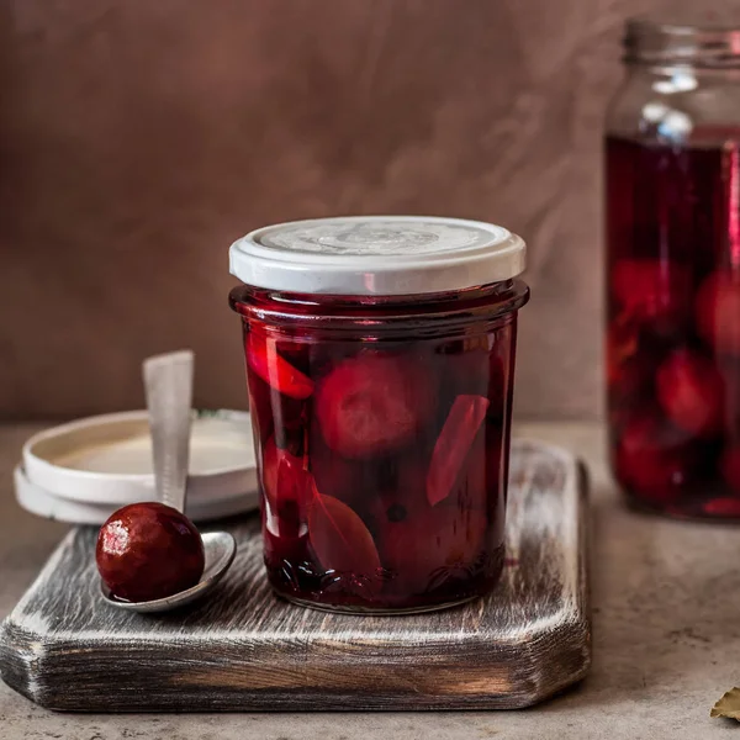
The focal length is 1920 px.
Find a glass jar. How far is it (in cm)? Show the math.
Pixel: (381, 406)
Edge pixels: (378, 217), (385, 609)
Span in the image = sqrt((385 - 378)^2 + (609 - 217)^2) = 392 px
Actual span ≈ 11.0 cm
Depth = focal length * actual span / span in the image = 1920 * 11.0 / 392 = 53.9 cm
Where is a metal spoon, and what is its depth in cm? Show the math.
Pixel: (175, 472)
Edge pixels: (168, 354), (185, 603)
Span in the image = sqrt((185 - 168)^2 + (603 - 354)^2) = 250 px
Actual span ≈ 8.1 cm
Depth = focal length * actual span / span in the image = 1920 * 8.1 / 250 = 62.2 cm
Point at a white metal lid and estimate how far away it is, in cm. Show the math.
Pixel: (378, 255)
Edge pixels: (230, 258), (523, 253)
Span in the image = sqrt((523 - 230)^2 + (258 - 253)^2) = 293 px
Actual span ≈ 8.1 cm
Depth = focal length * actual span / span in the image = 1920 * 8.1 / 293 = 53.1 cm
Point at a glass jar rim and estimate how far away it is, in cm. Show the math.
Pixel: (382, 308)
Edge pixels: (232, 308), (528, 299)
Span in the image = sqrt((528 - 232)^2 + (308 - 299)^2) = 296 px
Actual span ≈ 8.1 cm
Depth = focal length * actual span / span in the image = 1920 * 8.1 / 296 = 52.5 cm
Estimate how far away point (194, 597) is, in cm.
54.8
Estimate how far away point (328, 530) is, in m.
0.54
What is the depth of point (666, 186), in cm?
64.2
